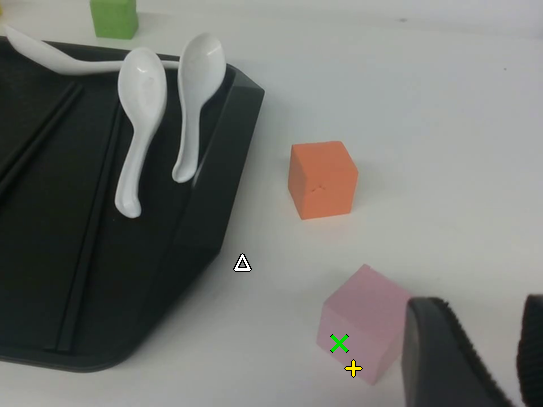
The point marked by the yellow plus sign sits 0.254 m from the camera.
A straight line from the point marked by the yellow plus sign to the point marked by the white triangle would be 0.092 m long.
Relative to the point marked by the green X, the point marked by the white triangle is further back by 0.055 m.
